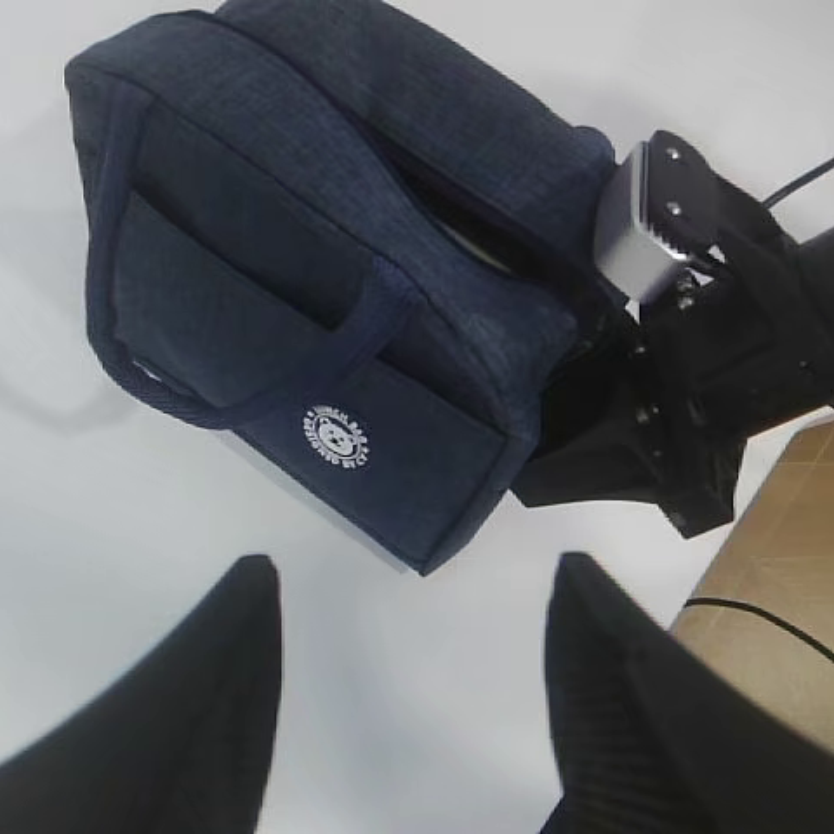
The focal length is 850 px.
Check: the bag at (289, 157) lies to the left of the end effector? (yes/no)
yes
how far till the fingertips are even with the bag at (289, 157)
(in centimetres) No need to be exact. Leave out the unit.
16
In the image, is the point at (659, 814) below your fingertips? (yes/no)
yes
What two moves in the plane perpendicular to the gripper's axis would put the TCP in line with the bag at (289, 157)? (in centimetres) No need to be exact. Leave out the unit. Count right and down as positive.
[-4, -5]
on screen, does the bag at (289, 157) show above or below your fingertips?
above
